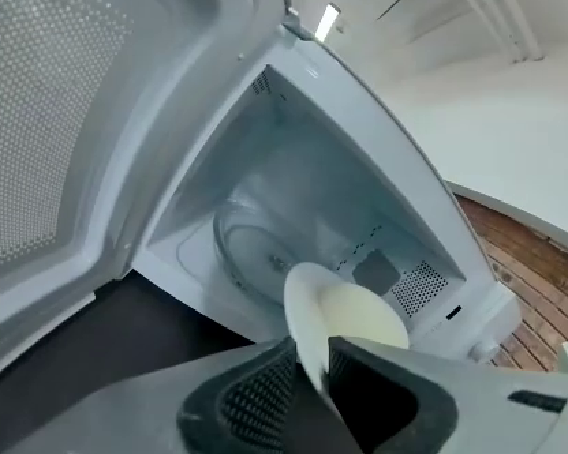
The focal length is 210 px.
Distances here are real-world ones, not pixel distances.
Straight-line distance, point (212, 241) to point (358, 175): 11 in.
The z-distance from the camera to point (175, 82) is 3 in.
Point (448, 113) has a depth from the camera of 47 in.
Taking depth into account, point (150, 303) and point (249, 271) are 5 in apart.
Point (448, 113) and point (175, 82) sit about 75 in from each other.
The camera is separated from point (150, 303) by 7 in.
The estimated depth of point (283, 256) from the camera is 14 in.
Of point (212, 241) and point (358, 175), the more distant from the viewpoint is point (358, 175).
